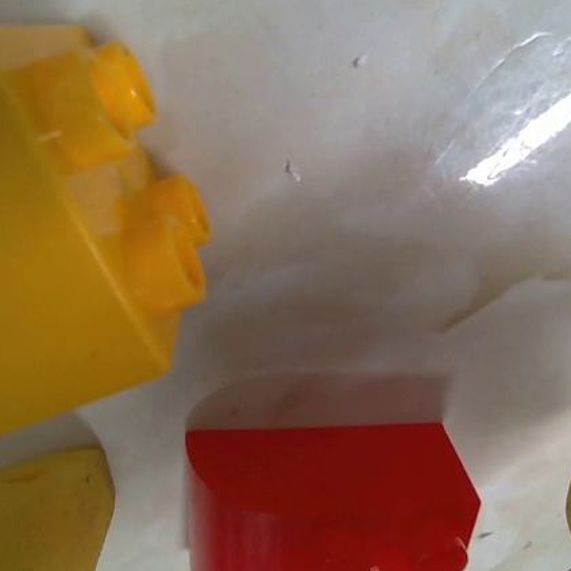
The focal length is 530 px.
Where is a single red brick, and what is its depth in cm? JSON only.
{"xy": [327, 498], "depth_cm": 8.2}
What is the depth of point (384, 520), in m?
0.082
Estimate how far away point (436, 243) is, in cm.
8.5
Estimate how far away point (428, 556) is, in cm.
8.7
